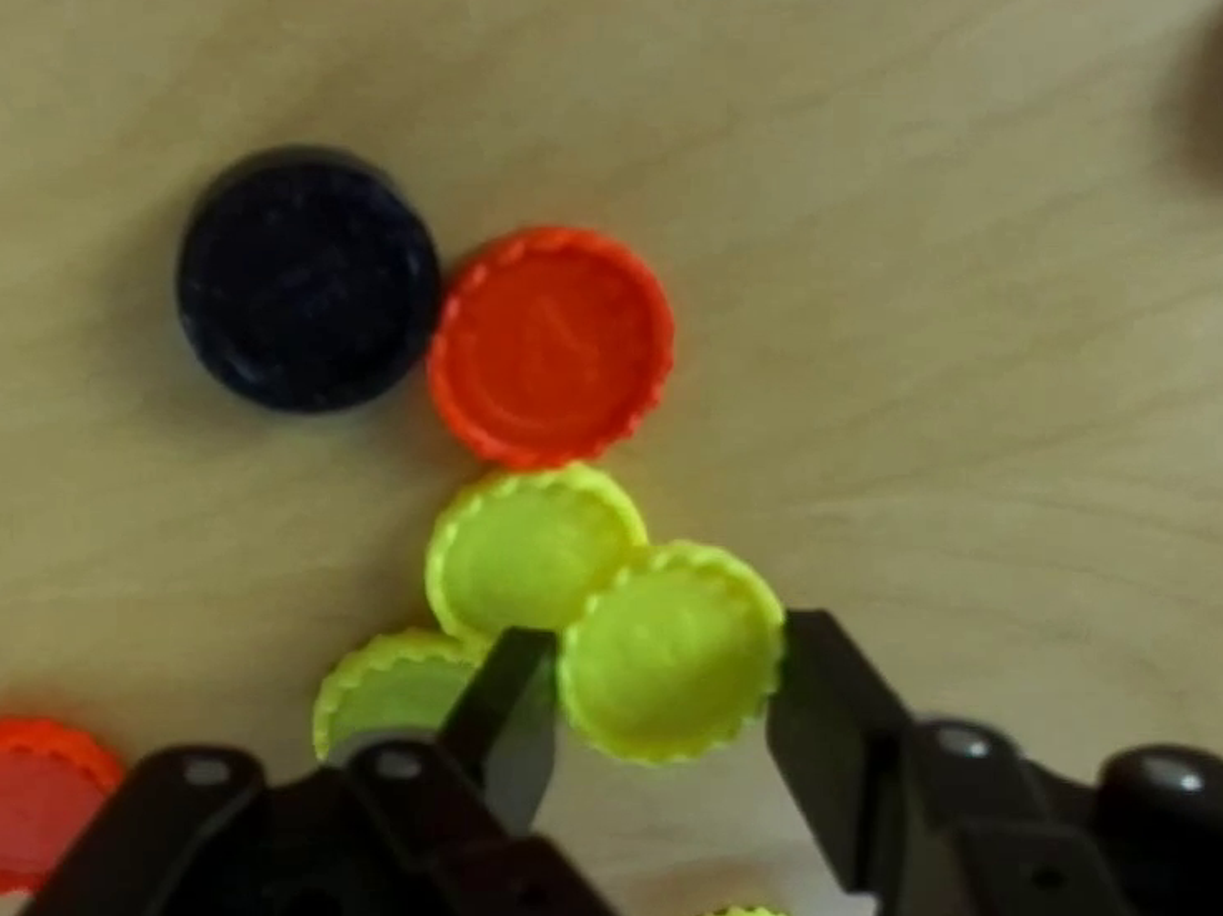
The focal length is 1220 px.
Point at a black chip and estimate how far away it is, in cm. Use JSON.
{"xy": [306, 264], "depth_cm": 14.5}
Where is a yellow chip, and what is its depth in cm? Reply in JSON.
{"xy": [674, 638], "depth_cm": 17.0}
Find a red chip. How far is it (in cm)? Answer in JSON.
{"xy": [17, 779], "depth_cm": 18.3}
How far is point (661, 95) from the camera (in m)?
0.147
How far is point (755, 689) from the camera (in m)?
0.171
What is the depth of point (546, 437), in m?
0.166
